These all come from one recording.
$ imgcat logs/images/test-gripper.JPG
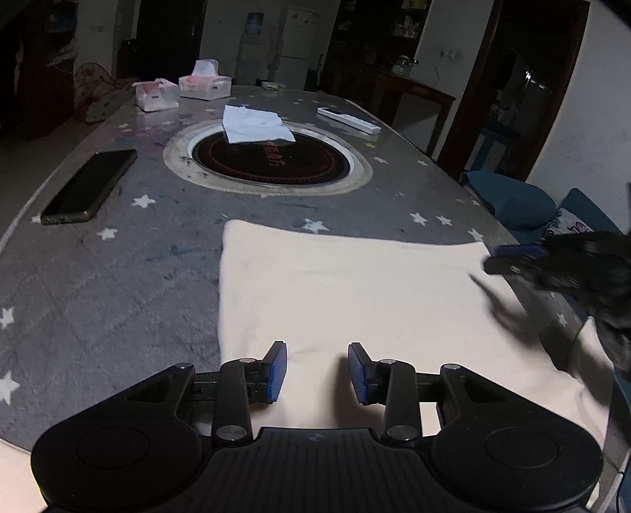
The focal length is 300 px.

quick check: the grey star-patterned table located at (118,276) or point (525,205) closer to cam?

The grey star-patterned table located at (118,276).

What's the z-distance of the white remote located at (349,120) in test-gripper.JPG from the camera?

59.2 centimeters.

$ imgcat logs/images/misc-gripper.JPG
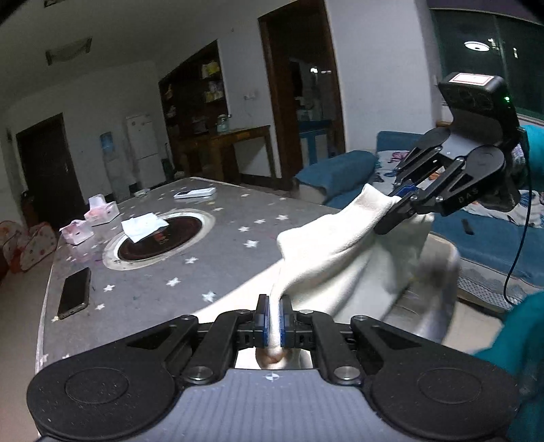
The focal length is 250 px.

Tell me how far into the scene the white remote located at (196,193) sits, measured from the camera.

83.9 centimeters.

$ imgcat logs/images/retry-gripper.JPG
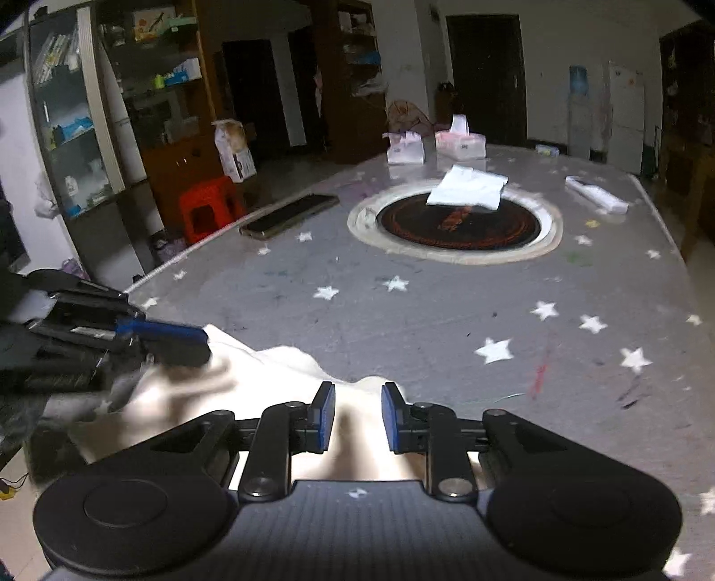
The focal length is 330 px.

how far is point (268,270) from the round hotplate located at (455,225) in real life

25.0 centimeters.

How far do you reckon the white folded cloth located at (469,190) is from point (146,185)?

190.0 centimeters.

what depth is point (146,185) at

160.7 centimeters.

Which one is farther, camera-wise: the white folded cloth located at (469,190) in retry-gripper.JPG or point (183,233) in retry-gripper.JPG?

Point (183,233) in retry-gripper.JPG.

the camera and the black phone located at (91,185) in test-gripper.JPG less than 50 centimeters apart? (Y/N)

Y.

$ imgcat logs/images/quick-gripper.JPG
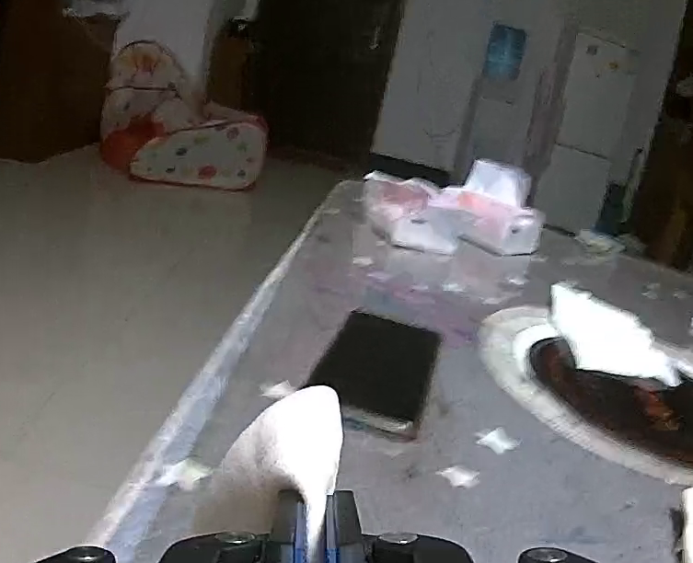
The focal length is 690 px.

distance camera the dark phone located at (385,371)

46.6 centimeters.

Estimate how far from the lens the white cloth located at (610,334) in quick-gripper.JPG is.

66.8 centimeters.

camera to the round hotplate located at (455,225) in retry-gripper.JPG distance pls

42.5 centimeters.

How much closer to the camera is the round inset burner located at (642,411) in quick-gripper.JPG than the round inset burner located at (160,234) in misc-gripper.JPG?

8.8 centimeters.

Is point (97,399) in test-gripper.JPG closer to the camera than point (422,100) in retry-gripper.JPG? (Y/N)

Y.

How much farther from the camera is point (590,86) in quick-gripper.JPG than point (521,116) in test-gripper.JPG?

169.3 centimeters.

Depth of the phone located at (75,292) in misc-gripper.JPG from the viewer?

39.4 centimeters.

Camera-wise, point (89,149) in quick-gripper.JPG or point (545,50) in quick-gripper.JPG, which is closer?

Point (89,149) in quick-gripper.JPG.

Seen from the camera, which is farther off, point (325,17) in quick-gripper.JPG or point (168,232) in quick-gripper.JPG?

Point (325,17) in quick-gripper.JPG.

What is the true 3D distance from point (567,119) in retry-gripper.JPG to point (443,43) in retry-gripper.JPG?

202.6 centimeters.

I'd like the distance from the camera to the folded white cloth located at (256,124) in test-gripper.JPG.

47.5 centimeters.

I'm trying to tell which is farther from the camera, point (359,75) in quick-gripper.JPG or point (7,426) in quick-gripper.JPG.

Point (359,75) in quick-gripper.JPG.

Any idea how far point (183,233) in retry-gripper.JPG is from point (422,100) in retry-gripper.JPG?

330.7 centimeters.

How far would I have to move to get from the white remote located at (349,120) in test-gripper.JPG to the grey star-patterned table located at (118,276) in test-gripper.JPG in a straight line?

58.0 centimeters.

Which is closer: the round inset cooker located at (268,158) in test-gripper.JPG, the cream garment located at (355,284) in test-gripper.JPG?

The cream garment.

